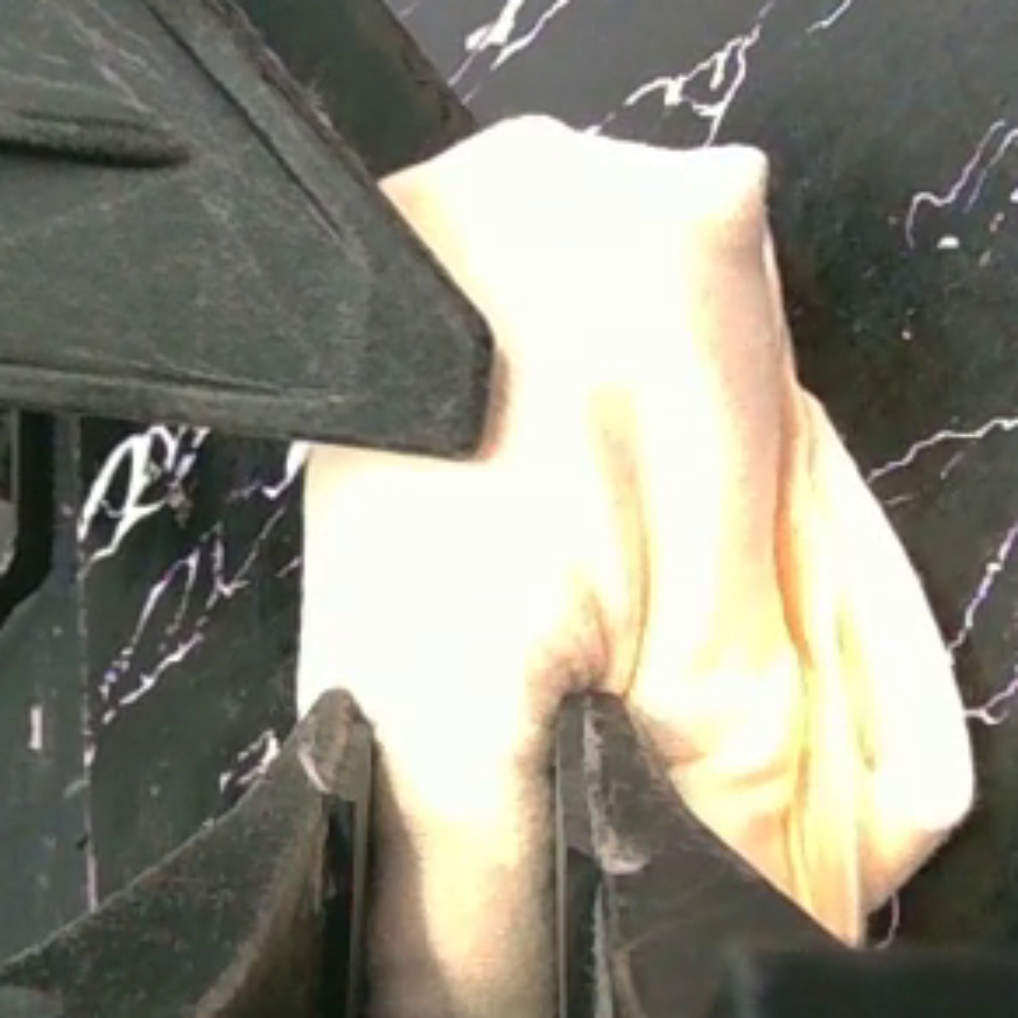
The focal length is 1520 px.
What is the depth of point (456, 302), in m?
0.14
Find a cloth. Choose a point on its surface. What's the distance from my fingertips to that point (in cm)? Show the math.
Where the fingertips would meet: pixel (475, 724), depth ≈ 14.9 cm
Cloth: pixel (648, 561), depth ≈ 14.5 cm
Forward = object depth − fingertip depth = 14.5 − 14.9 = -0.4 cm
Right of the fingertips ≈ 1.7 cm
Down from the fingertips ≈ -1.6 cm
Total distance = √(forward² + right² + down²) = √((-0.4)² + 1.7² + (-1.6)²) = 2.4 cm
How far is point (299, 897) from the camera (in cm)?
9.2
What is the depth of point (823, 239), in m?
0.19
